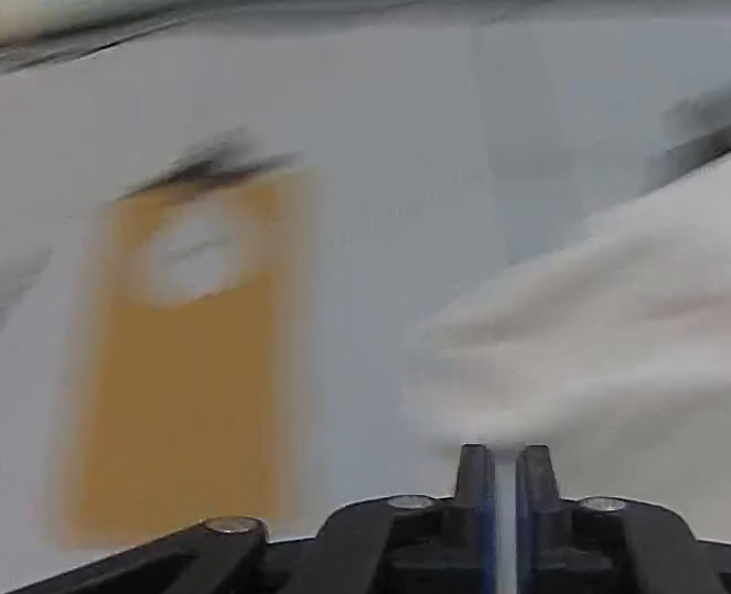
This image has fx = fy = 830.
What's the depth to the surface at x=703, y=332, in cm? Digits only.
15.5

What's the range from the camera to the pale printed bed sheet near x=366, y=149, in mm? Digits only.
237

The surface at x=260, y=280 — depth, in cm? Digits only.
21.2

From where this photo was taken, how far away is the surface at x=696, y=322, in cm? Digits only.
15.6

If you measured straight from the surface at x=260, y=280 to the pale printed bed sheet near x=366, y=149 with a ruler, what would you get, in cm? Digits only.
5.4

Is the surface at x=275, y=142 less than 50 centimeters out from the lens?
yes

